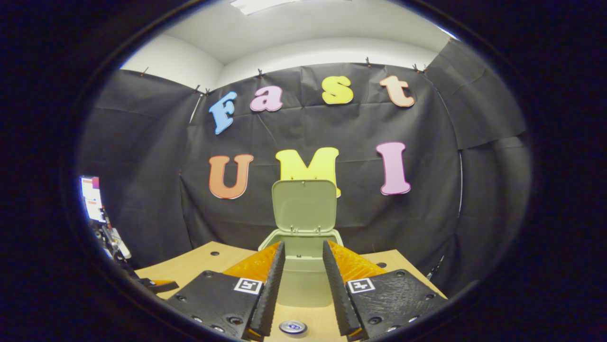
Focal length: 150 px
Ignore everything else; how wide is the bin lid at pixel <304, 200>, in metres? roughly 0.197 metres
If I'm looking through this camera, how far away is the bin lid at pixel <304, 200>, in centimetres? I'd say 46.0 centimetres.
